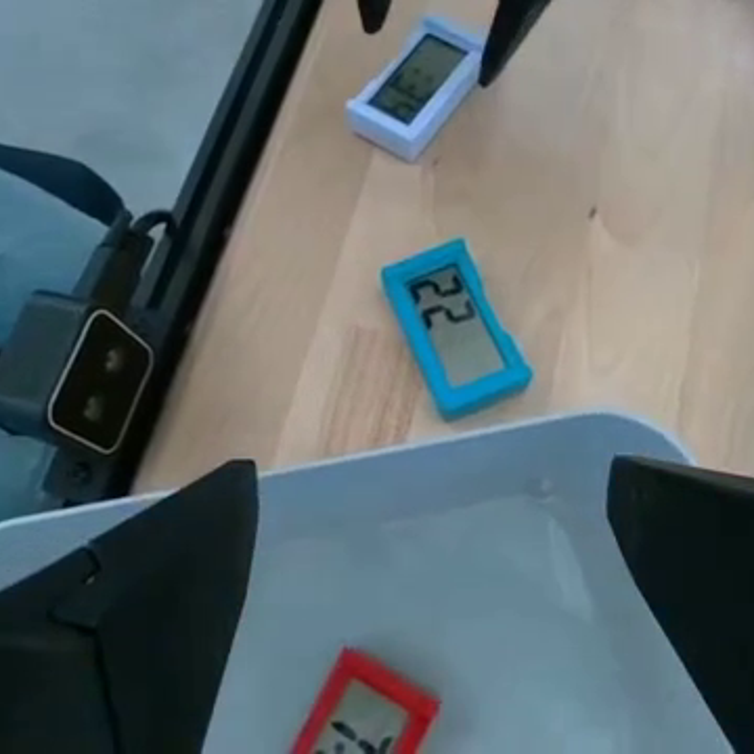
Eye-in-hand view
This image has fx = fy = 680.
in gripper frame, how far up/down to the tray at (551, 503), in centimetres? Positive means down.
+7.1
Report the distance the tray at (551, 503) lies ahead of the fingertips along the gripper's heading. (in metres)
0.112
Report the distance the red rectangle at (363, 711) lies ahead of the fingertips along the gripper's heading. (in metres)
0.067
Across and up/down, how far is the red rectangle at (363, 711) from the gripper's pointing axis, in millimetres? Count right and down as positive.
(-15, +118)
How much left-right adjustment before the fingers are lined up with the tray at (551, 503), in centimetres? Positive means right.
+5.0
